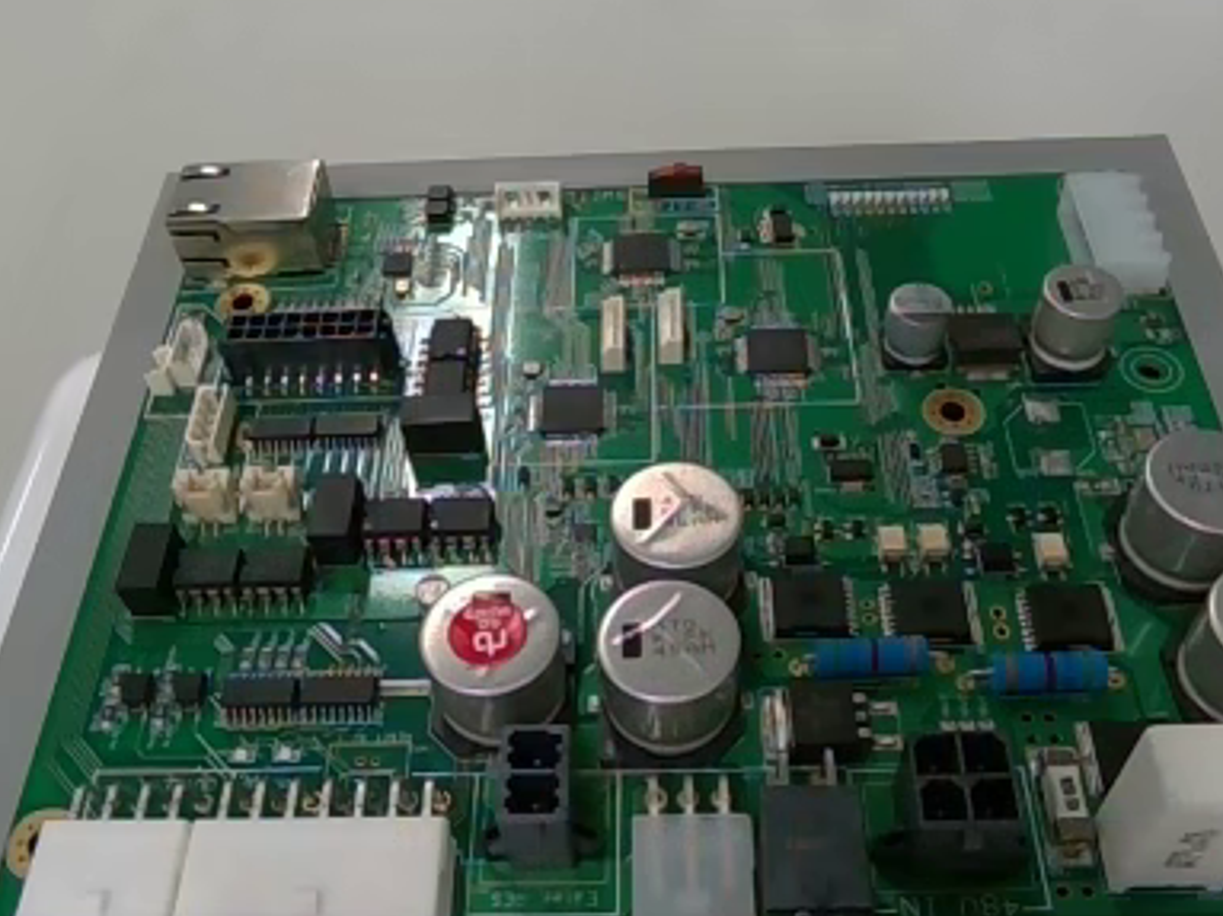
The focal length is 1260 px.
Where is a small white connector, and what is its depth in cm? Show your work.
Position in the image: (81, 885)
Edges: (23, 885), (177, 885)
Span in the image = 177 - 23 = 154 px
Physical span: about 1.8 cm
Distance from the camera = focal length * physical span / span in the image = 1260 * 1.8 / 154 = 14.7 cm
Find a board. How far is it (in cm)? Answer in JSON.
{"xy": [534, 304], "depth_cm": 21.7}
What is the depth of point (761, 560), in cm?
18.2
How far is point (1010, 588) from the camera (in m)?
0.176
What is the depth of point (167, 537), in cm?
18.1
